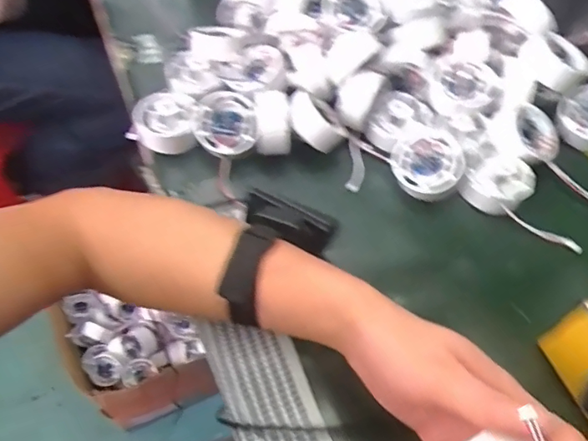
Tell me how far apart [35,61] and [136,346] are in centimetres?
51.5

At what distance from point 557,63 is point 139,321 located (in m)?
0.802

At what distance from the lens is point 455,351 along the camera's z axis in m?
0.274

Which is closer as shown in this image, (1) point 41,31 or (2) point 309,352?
(2) point 309,352

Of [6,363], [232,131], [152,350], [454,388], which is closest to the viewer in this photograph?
[454,388]

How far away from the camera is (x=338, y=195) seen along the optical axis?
0.459m

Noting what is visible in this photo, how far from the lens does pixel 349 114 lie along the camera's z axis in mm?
463

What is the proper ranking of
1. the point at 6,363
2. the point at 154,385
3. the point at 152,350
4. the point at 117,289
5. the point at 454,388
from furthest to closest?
the point at 6,363 > the point at 152,350 > the point at 154,385 > the point at 117,289 > the point at 454,388

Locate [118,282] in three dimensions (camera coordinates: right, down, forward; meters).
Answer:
(-0.121, 0.043, 0.354)

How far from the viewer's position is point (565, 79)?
0.477 meters

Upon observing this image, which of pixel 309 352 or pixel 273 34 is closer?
pixel 309 352

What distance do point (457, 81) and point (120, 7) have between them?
44.9 centimetres

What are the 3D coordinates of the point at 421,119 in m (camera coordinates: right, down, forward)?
(0.120, -0.096, 0.487)

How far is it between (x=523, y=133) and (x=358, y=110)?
149 millimetres

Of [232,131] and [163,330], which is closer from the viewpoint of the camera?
[232,131]

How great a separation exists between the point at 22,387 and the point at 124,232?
89.4cm

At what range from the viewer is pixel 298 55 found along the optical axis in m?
0.496

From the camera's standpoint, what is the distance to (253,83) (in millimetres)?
478

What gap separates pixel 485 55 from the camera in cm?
48.8

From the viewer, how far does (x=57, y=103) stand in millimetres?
851

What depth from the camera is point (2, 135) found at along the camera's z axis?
866 millimetres

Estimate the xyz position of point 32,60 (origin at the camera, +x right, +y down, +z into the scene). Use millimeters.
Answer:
(-422, -258, 832)

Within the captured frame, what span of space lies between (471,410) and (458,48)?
36.6 centimetres
